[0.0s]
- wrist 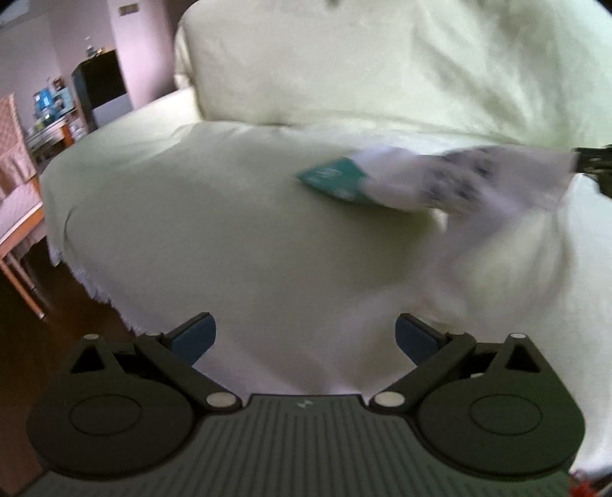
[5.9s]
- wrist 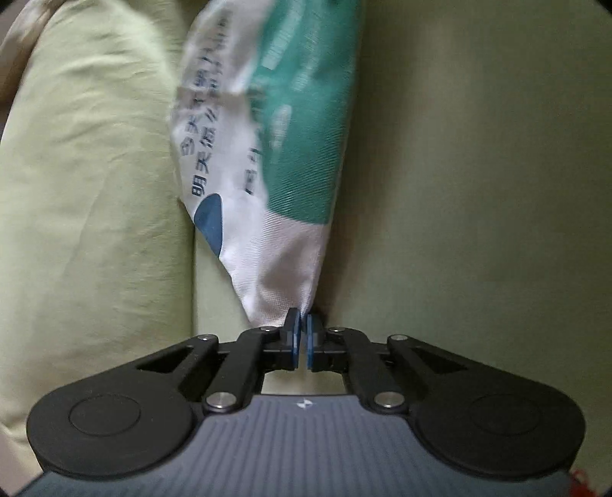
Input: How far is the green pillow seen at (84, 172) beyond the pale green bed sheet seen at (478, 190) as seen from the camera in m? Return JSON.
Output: {"result_m": 0.228}
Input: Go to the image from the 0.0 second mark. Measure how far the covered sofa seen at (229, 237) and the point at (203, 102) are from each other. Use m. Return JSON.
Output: {"result_m": 0.707}
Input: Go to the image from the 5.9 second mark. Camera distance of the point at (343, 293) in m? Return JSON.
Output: {"result_m": 0.163}
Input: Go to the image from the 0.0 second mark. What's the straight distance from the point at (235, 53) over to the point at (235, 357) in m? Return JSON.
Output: {"result_m": 0.742}
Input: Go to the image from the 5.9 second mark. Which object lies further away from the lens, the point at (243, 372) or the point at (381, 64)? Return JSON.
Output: {"result": "point at (381, 64)"}
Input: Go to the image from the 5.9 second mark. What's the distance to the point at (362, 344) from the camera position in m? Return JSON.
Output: {"result_m": 0.092}
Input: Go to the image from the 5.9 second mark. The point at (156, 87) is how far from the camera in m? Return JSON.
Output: {"result_m": 0.383}
